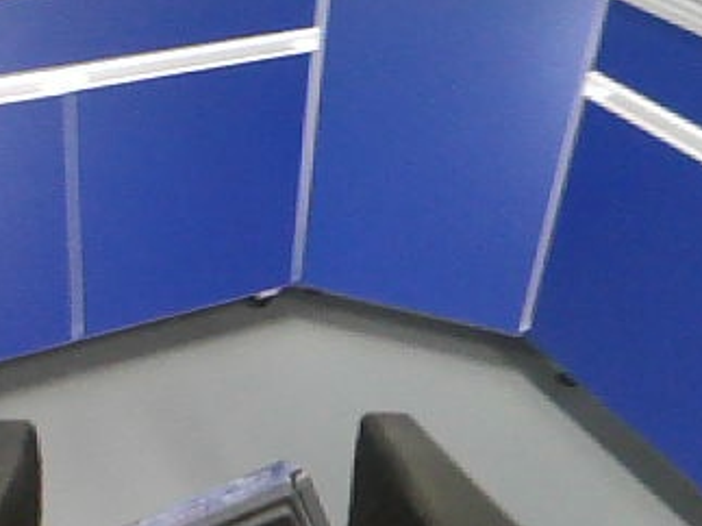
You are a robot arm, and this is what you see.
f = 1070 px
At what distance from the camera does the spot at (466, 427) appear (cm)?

170.8 cm

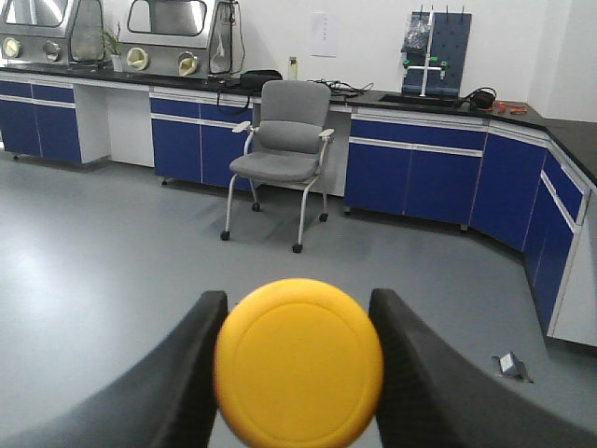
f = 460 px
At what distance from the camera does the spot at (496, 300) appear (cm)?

221.0 cm

